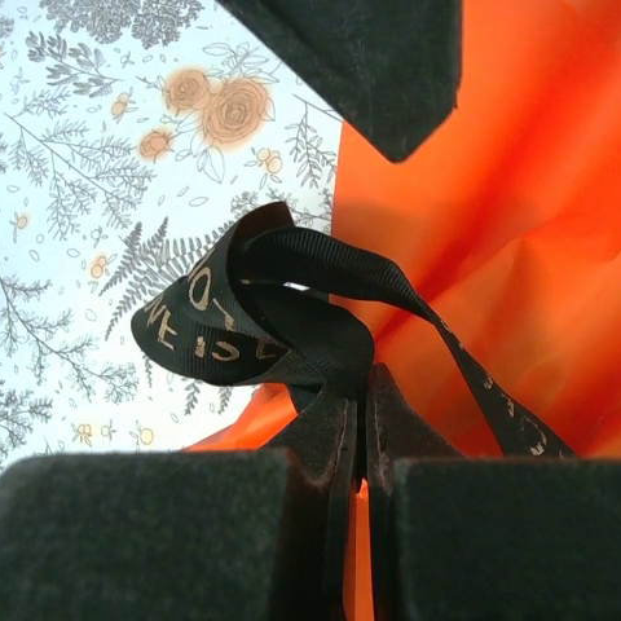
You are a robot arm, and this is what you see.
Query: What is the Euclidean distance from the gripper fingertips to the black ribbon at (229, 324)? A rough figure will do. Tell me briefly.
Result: About 2 inches.
